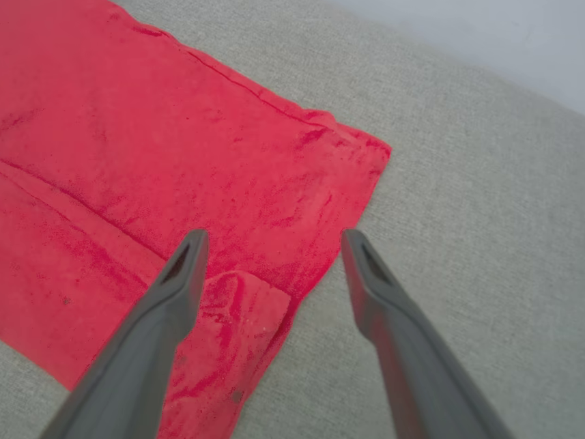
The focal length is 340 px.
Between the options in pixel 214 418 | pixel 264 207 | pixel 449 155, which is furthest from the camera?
pixel 449 155

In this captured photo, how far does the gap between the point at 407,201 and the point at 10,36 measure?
33.4cm

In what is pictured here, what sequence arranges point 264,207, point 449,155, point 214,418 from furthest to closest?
point 449,155 > point 264,207 > point 214,418

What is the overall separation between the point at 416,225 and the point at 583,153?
0.194 metres

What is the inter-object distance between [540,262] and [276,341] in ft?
0.647

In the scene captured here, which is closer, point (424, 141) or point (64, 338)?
point (64, 338)

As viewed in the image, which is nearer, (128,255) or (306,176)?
(128,255)

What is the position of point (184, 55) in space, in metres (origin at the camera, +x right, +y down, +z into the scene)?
(-0.086, -0.131, 0.258)

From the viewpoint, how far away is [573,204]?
0.894 ft

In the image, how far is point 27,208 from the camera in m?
0.194

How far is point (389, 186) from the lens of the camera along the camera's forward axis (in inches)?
9.58

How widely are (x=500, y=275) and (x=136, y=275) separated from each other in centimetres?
23.7

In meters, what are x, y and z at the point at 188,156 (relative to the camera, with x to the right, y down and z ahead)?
(-0.071, -0.043, 0.223)

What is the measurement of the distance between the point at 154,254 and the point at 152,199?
3.8 centimetres

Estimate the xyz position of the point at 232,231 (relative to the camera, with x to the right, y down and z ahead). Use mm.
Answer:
(-38, 7, 208)

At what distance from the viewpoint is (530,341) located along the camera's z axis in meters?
0.221

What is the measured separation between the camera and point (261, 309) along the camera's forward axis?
0.191m

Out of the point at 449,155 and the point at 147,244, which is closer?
the point at 147,244

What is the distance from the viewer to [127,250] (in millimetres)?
192

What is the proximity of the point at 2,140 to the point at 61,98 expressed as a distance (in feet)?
0.159

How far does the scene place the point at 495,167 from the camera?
27.1cm

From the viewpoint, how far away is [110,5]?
25.8cm

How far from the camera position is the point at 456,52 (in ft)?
1.557
